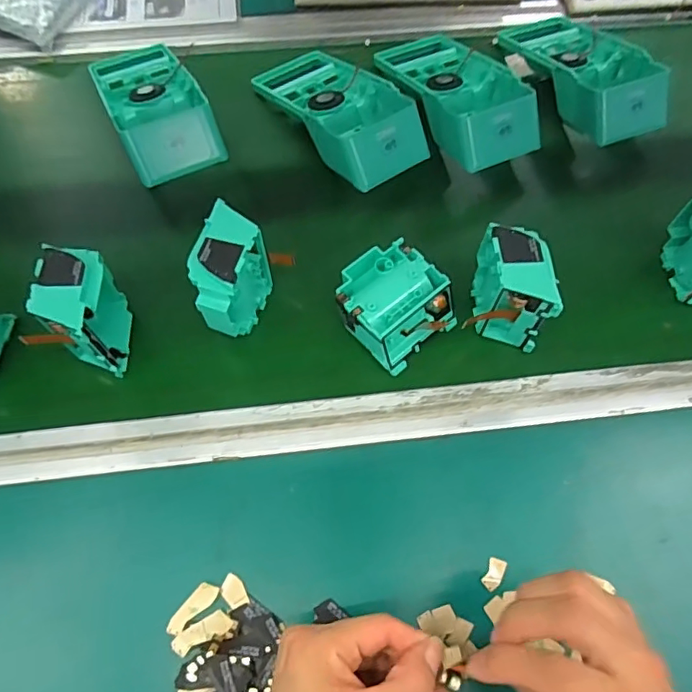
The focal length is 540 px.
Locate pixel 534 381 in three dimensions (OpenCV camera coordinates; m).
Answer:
(0.145, 0.027, 0.407)

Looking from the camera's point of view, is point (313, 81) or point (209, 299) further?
point (313, 81)

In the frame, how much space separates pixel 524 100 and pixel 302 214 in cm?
21.6

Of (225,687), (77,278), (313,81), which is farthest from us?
(313,81)

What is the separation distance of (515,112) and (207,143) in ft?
0.876

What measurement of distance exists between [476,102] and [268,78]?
204 mm

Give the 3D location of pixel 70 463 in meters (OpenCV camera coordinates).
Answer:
(-0.193, 0.083, 0.375)

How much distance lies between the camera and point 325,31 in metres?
0.590

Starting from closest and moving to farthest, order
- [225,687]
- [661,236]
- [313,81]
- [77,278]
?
[225,687] < [77,278] < [661,236] < [313,81]

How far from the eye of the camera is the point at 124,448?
1.250 feet

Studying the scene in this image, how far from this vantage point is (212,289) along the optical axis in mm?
372

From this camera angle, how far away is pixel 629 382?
1.332 feet

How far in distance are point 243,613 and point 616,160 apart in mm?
511

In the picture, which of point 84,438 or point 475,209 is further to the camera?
point 475,209

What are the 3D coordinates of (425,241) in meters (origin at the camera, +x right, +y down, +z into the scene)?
(0.070, -0.091, 0.477)

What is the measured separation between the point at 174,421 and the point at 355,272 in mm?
174

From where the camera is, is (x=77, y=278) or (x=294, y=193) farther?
(x=294, y=193)

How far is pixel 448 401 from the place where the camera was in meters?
0.398

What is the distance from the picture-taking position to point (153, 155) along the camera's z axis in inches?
18.28

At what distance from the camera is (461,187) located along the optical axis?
1.666 feet

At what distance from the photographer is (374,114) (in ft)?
1.693

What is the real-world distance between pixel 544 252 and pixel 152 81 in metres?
0.404

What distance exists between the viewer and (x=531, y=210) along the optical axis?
50.1 cm
